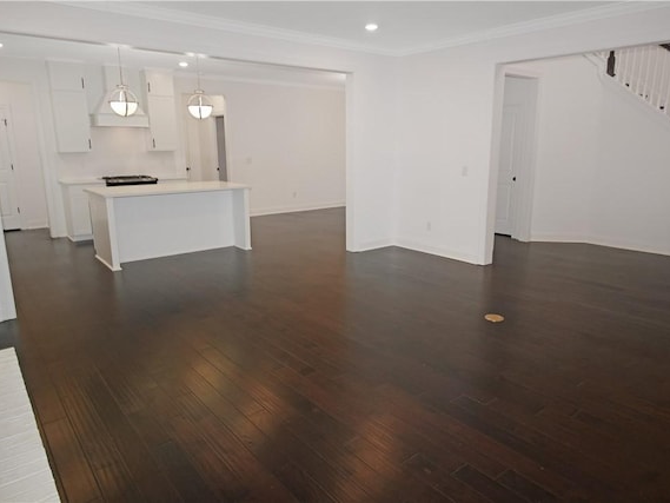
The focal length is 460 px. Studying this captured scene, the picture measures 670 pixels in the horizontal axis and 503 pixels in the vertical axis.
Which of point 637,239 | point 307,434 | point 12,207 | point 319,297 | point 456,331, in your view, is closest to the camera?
point 307,434

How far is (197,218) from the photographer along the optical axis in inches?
252

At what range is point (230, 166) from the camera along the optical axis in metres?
9.40

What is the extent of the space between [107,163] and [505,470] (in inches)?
311

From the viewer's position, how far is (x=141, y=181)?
299 inches

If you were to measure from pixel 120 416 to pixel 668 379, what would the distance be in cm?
326

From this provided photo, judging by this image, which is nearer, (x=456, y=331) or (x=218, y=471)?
(x=218, y=471)

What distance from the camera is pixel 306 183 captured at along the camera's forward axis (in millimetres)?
10674

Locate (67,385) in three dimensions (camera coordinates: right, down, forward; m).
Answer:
(-1.65, 0.83, 2.88)

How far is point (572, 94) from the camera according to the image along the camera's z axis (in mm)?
6702

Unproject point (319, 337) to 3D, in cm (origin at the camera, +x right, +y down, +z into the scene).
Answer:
(-12, 66, 355)

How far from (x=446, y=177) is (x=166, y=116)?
200 inches

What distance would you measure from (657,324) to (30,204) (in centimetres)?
943

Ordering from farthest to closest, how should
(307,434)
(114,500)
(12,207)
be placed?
(12,207), (307,434), (114,500)

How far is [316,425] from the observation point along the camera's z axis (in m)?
2.43

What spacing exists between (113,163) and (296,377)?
6.61 metres

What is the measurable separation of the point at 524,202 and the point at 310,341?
16.4 feet

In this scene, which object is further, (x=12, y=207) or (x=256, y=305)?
(x=12, y=207)

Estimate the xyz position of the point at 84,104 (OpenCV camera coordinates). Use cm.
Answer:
(-398, -233, 737)

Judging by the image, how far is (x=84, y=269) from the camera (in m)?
5.61

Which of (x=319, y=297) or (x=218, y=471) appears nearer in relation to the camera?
(x=218, y=471)

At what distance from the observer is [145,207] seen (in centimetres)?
591

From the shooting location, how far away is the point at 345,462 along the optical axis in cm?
215
